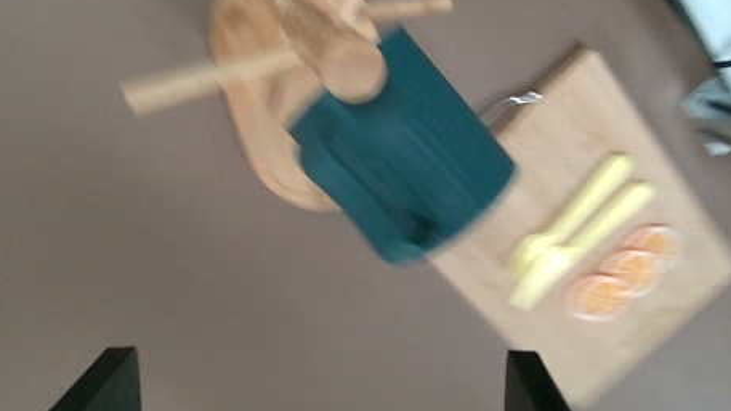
Prompt: Would you say the cup at pixel column 403, row 161 is left or right of the gripper?
Response: right

Prompt: What's the approach distance from the fingertips to the cup at pixel column 403, row 161 in metres?
Response: 0.112

Prompt: Ignoring left-right and up-down, how far ahead of the fingers along the gripper's axis is the rack at pixel column 324, row 39 in metres?
Response: 0.109

